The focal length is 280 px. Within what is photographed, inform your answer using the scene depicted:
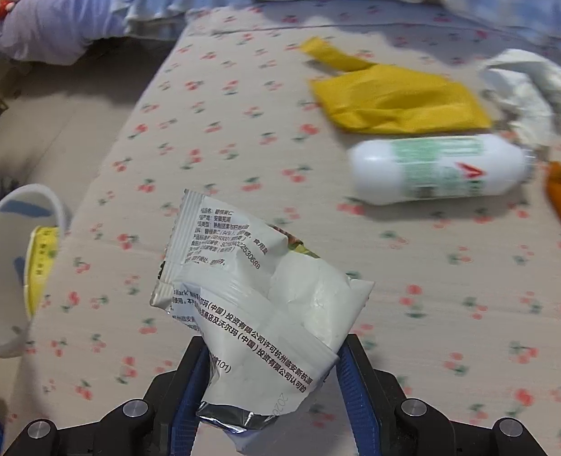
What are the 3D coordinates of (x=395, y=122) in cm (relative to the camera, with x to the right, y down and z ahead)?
(8.0, -7.5, 20.7)

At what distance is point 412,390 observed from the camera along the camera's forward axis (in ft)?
0.48

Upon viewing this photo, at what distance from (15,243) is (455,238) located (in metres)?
0.46

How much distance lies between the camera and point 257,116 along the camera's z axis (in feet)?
0.83

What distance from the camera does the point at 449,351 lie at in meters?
0.15

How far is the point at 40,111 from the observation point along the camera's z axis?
41.77 inches

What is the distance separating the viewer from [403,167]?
164 millimetres

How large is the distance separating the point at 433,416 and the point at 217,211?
3.88 inches

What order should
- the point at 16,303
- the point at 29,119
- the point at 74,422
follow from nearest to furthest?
the point at 74,422, the point at 16,303, the point at 29,119

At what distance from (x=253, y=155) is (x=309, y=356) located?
172 mm

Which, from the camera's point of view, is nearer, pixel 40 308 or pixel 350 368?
pixel 350 368

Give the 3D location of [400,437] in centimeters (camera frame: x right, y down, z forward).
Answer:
(3.0, 5.1, 6.3)

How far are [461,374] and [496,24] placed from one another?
287 mm

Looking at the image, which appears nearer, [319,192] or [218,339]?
[218,339]

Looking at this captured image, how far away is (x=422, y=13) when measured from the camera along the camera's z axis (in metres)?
0.24

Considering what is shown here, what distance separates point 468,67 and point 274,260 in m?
0.26

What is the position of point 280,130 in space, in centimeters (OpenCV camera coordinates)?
(0.1, -7.6, 24.1)

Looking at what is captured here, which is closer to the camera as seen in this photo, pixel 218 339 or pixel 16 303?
pixel 218 339

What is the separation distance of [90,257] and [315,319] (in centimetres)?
20.9

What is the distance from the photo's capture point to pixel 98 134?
828 mm

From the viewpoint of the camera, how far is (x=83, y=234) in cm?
24.1

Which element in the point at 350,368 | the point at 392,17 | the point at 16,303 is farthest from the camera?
the point at 16,303

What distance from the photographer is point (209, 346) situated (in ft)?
0.31
